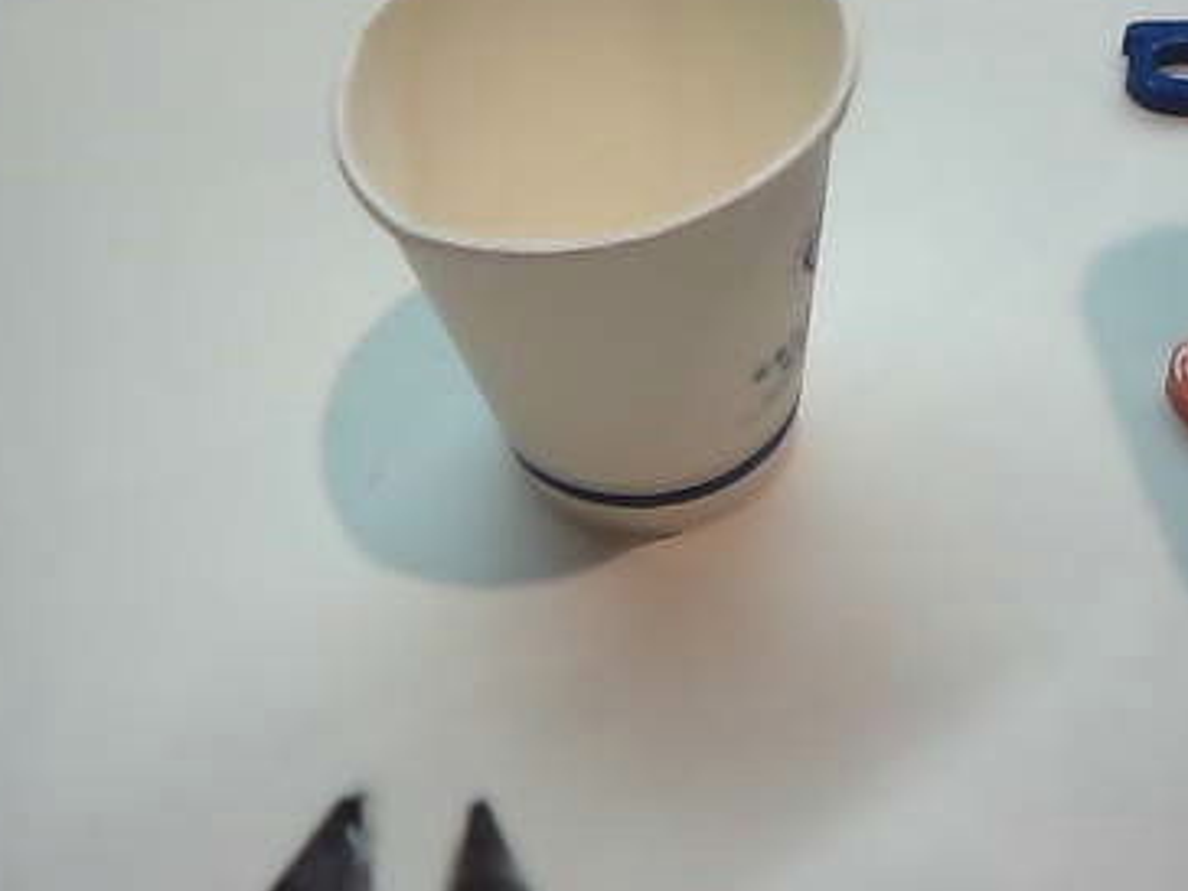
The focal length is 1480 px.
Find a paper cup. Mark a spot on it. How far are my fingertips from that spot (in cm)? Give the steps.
Where the fingertips would meet: at (408, 862), depth ≈ 9.5 cm
Paper cup: at (595, 102), depth ≈ 24.3 cm
Ahead = object depth - fingertip depth = 24.3 - 9.5 = 14.8 cm
Right of the fingertips ≈ 1.6 cm
Down from the fingertips ≈ -6.5 cm
Straight-line distance = √(ahead² + right² + down²) = √(14.8² + 1.6² + (-6.5)²) = 16.2 cm
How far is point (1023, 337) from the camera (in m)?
0.264
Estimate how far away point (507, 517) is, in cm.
25.7
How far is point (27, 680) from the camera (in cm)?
25.2
